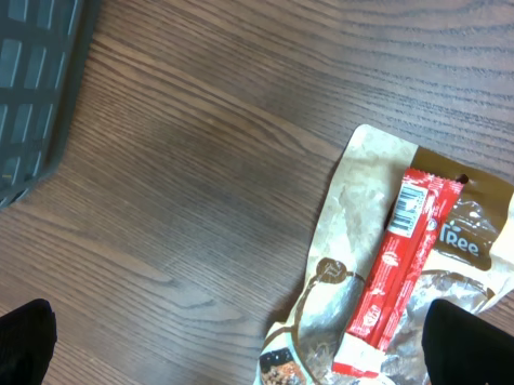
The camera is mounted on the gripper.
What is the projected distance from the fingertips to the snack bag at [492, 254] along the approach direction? 11.8 centimeters
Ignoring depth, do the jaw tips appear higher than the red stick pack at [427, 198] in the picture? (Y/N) N
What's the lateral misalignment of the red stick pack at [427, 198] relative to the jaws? right by 12.1 centimeters
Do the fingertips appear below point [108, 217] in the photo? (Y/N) Y
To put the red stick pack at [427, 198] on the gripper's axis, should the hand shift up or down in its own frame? down
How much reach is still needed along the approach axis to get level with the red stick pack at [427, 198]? 12.3 centimeters
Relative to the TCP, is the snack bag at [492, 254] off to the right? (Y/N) Y
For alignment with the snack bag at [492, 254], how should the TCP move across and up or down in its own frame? right by 17.1 centimeters, down by 6.3 centimeters
